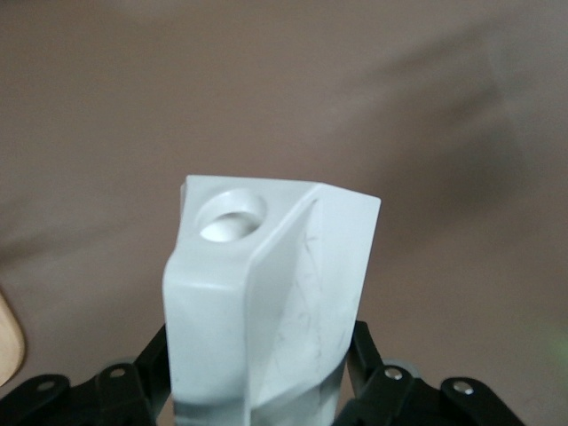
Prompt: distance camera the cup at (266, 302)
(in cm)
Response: Depth: 10 centimetres.

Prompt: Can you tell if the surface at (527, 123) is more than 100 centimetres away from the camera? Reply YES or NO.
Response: NO

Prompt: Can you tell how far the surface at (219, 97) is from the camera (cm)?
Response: Approximately 52 centimetres.

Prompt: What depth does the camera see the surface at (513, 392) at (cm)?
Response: The camera is 62 centimetres from the surface at (513, 392).

